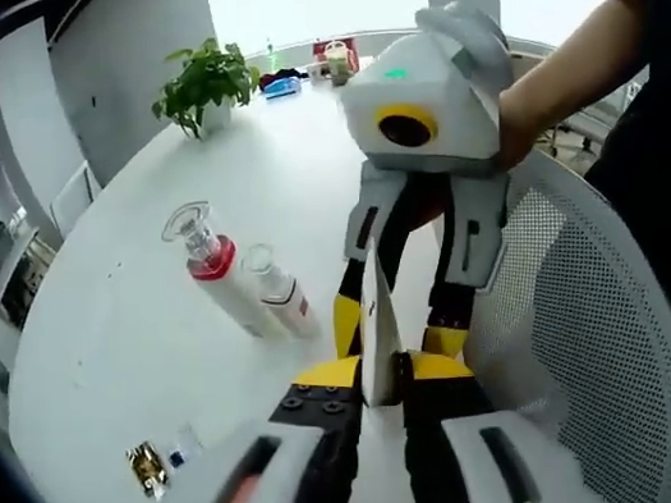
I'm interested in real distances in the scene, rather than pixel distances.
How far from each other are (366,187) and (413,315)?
16.6 cm

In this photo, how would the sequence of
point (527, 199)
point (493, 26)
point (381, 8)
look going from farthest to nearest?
point (381, 8), point (527, 199), point (493, 26)

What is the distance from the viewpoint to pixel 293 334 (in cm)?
27.9

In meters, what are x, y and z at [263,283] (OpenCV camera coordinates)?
(-0.056, 0.025, 0.203)

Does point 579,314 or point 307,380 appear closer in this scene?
point 307,380

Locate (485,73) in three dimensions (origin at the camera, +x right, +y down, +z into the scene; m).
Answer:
(0.064, -0.078, 0.086)

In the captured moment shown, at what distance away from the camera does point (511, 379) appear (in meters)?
0.217

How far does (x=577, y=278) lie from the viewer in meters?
0.155

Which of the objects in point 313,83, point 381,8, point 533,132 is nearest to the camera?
point 533,132

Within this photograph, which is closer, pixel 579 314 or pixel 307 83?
pixel 579 314

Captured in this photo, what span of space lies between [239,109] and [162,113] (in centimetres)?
35.3

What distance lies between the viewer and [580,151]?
1468 millimetres

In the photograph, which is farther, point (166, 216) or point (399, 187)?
point (166, 216)

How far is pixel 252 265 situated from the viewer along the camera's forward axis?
0.653 ft

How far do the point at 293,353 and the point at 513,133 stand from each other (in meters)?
0.285

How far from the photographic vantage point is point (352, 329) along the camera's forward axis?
5.98 inches

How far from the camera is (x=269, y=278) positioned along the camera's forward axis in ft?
0.657

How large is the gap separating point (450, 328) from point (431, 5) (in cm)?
243.0

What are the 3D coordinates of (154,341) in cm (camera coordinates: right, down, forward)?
(-26.1, 13.0, 30.5)

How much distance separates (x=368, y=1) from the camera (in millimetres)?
1440

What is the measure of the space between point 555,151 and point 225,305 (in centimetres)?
256.2

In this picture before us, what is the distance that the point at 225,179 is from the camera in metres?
0.554

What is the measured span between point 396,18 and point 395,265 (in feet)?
7.731
